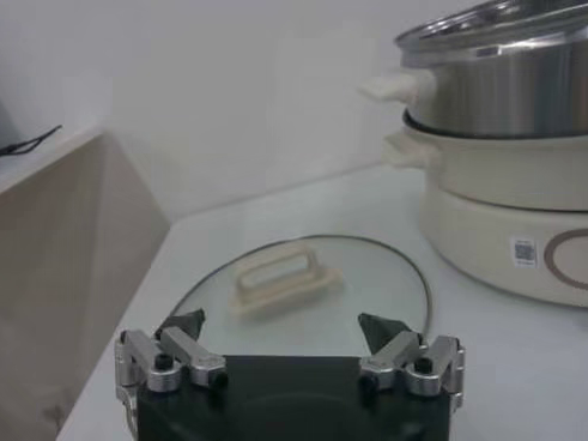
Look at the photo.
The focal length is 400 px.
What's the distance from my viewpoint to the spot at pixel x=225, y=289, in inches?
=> 18.7
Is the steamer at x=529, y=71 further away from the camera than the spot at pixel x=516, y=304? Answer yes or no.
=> No
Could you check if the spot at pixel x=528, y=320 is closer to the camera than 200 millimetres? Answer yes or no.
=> No
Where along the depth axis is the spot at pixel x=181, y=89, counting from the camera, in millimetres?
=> 647
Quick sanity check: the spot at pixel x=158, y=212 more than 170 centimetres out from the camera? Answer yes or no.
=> No
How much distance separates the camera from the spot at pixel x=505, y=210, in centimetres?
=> 31.5
